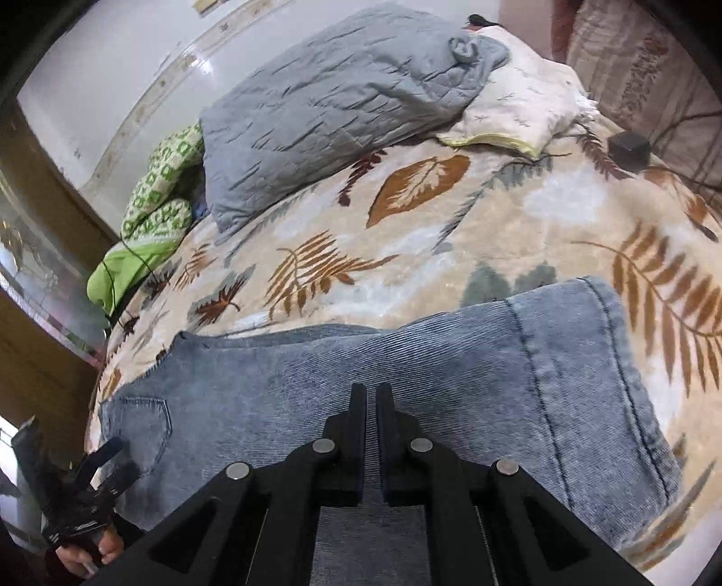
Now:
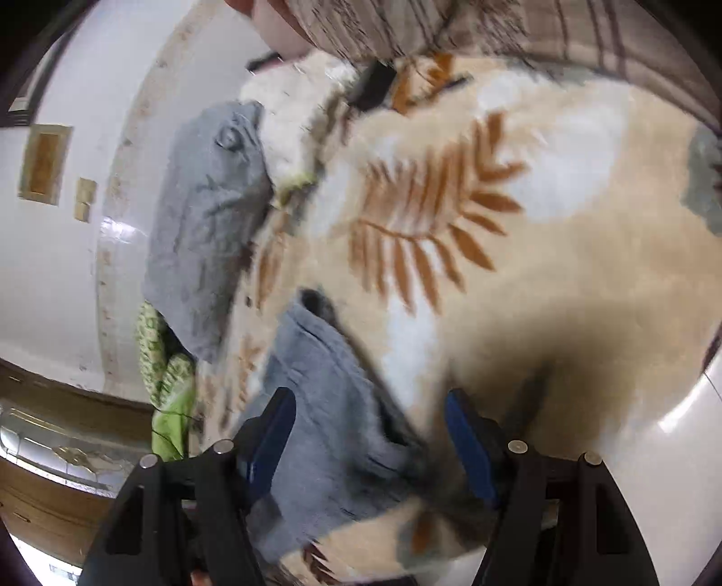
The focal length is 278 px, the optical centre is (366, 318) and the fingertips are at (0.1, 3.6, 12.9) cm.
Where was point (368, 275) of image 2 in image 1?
[636, 318]
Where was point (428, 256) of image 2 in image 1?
[689, 346]
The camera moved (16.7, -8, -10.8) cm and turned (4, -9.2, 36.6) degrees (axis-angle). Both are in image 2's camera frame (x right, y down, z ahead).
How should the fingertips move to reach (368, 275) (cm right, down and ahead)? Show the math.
Same point in image 1: (636, 318)
Lens distortion: too large to triangulate
Depth by eye ≈ 20.6 cm
Right of the camera = (x − centre x) × depth ÷ focal length = (368 − 366) × 20.6 ÷ 278 = 0.1 cm
Down from the camera = (y − centre y) × depth ÷ focal length = (275 − 318) × 20.6 ÷ 278 = -3.2 cm
Offset = (right, down, depth) − fingertips = (0.1, -3.2, 20.6) − (0.1, 3.6, 12.9) = (0.0, -6.8, 7.7) cm
Between the fingers? no
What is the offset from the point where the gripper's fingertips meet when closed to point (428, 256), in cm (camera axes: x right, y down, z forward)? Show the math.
Same point in image 1: (689, 346)
Lens distortion: too large to triangulate
Depth by eye ≈ 16.2 cm
Right of the camera ≈ 3.8 cm
Down from the camera ≈ -3.7 cm
Offset = (right, down, depth) − fingertips = (3.8, -3.7, 16.2) − (0.1, 3.6, 12.9) = (3.7, -7.3, 3.3) cm
Between the fingers? no
